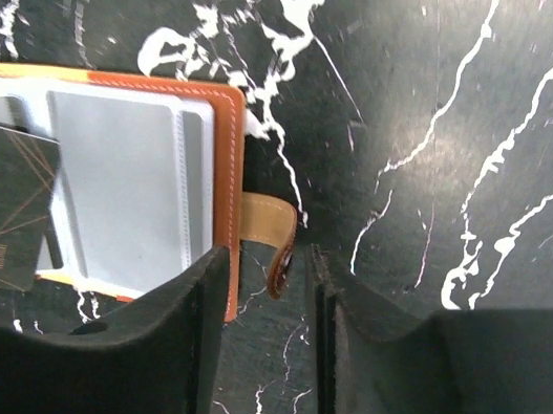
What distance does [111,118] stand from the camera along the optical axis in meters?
0.151

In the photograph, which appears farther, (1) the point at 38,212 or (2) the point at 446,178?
(1) the point at 38,212

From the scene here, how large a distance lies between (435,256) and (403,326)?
105 mm

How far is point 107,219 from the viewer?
0.173 metres

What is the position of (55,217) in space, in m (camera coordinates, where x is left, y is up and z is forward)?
(0.096, -0.004, 0.180)

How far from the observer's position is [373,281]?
0.178 metres

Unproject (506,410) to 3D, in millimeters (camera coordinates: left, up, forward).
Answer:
(-17, -15, 30)

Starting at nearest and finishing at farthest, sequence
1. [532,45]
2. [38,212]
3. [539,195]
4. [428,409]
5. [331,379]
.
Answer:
[428,409] → [331,379] → [532,45] → [539,195] → [38,212]

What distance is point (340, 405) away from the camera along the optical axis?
0.267 feet

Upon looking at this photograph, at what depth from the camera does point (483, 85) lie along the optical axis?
5.29 inches

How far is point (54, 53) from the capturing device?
6.01 inches

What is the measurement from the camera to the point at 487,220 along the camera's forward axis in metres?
0.157

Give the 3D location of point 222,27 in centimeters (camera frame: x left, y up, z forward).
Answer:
(1.8, 6.1, 13.9)

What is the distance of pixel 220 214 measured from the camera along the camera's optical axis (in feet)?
0.527

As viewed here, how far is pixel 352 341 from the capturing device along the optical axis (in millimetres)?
69

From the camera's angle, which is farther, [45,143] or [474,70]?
[45,143]

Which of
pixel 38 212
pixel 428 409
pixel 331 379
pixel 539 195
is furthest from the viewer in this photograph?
pixel 38 212

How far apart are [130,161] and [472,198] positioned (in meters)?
0.130

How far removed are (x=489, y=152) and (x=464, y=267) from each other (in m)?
0.051

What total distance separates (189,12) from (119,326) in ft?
0.355

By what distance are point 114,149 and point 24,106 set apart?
0.036 metres

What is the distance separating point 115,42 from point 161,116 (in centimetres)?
3.2

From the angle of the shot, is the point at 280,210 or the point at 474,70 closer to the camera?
the point at 474,70
